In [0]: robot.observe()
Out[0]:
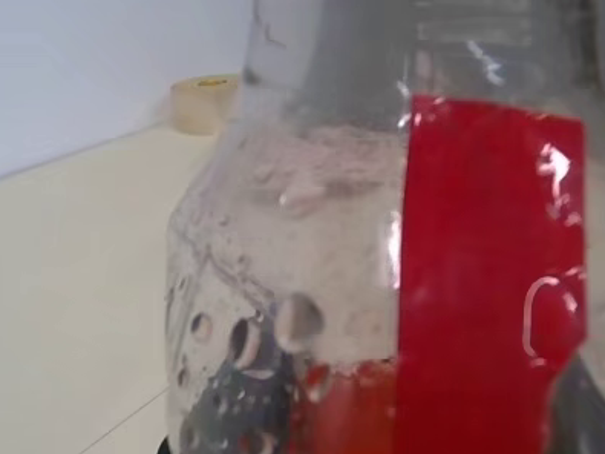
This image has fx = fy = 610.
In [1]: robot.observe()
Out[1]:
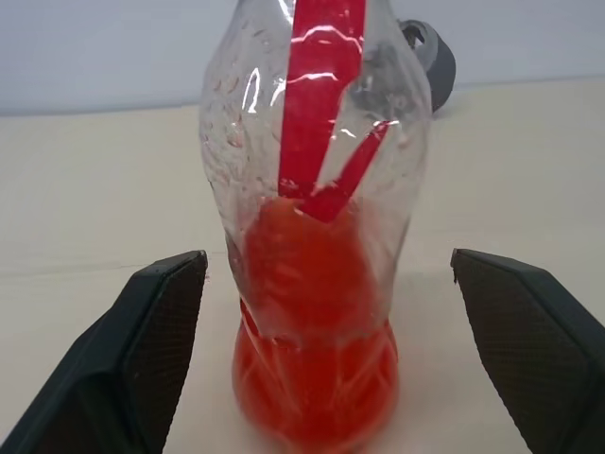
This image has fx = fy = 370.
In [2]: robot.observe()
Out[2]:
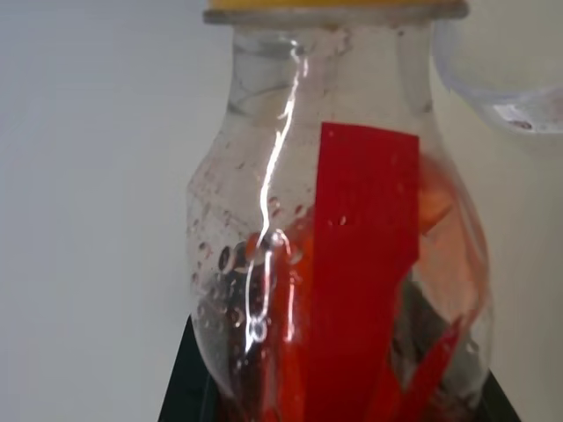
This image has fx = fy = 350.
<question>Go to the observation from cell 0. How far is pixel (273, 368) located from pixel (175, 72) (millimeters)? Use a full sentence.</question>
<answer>The real-world distance between pixel (273, 368) and pixel (175, 72) is approximately 738 millimeters.</answer>
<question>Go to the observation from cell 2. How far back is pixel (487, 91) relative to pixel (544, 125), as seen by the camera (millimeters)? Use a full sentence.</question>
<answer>Behind pixel (544, 125), at a greater camera distance, sits pixel (487, 91), by 34 millimeters.</answer>
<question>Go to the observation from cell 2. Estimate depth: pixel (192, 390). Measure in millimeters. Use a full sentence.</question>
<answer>Pixel (192, 390) lies at roughly 60 millimeters from the camera.</answer>
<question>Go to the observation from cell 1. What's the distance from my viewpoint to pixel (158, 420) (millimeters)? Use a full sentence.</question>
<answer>The camera sees pixel (158, 420) at a depth of 68 millimeters.</answer>
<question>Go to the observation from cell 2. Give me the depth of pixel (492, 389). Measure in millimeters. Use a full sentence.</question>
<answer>The z-distance from the camera to pixel (492, 389) is 69 millimeters.</answer>
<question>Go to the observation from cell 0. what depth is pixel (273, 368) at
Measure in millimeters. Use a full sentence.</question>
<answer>Pixel (273, 368) appears at a camera distance of 63 millimeters.</answer>
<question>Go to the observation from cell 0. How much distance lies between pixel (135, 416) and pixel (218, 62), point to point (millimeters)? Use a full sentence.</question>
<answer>Taking depth into account, pixel (135, 416) and pixel (218, 62) are 603 millimeters apart.</answer>
